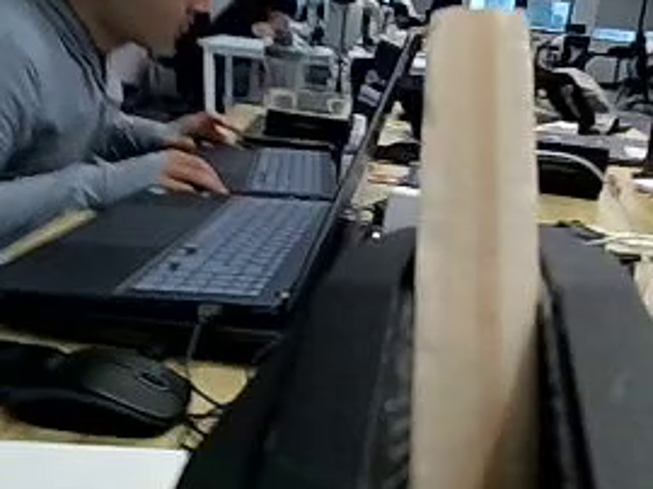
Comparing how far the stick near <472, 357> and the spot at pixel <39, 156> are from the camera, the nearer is the stick near <472, 357>.
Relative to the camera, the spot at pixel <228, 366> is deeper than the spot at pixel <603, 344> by 0.54 m.
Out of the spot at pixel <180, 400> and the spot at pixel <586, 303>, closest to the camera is the spot at pixel <586, 303>.
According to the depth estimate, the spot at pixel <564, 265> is 0.08 m from the camera.
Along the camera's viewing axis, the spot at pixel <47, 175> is 0.95 m out.
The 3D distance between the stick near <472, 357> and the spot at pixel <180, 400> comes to 0.50 m.
